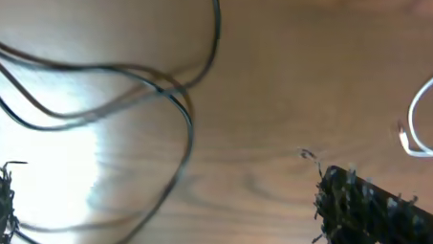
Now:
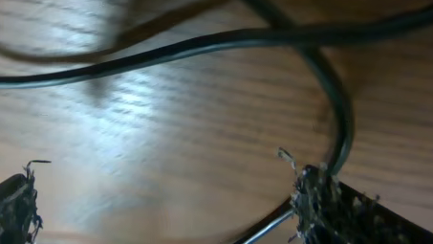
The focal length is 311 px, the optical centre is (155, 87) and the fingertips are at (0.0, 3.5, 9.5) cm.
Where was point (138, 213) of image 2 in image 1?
[105, 196]
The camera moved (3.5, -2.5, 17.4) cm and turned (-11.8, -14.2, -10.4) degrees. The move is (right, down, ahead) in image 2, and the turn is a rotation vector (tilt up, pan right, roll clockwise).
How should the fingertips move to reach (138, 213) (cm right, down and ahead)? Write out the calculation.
Match in image 1: (105, 196)
Lens distortion: small
Corrected for the turn = (105, 196) rotated by (11.8, 14.2, 10.4) degrees = (171, 124)
Parallax in y = 124 − 213 = -89 px
Pixels from centre = 124 − 87 = 37 px
Depth = (focal length × move down − pixels from centre × move ahead) / parallax = (311 × (-2.5) − 37 × 17.4) / (-89) = (-777.5 − 643.8) / (-89) = -1421.3 / (-89) = 16.0 cm
Right of the camera = (x − centre x) × depth / focal length = (138 − 155) × 16.0 / 311 = -0.9 cm
Down from the camera = (y − centre y) × depth / focal length = (213 − 87) × 16.0 / 311 = 6.5 cm
Offset = (right, down, depth) − fingertips = (-0.9, 6.5, 16.0) − (0.0, 3.5, 9.5) = (-0.9, 3.0, 6.5) cm
Is that point where the fingertips would close? no
